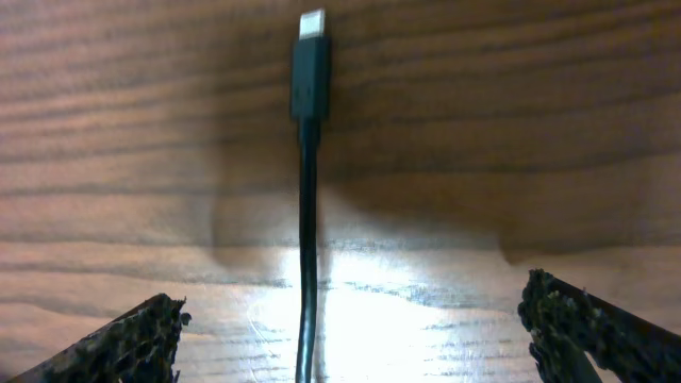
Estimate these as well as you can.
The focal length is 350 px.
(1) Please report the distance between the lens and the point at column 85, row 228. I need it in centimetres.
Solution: 12.4 centimetres.
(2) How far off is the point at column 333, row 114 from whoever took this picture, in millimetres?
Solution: 107 millimetres.
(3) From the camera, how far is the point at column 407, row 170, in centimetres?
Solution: 10.8 centimetres.
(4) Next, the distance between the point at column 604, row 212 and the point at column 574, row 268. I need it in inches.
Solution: 0.8 inches.
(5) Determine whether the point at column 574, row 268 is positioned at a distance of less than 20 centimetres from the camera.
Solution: Yes.
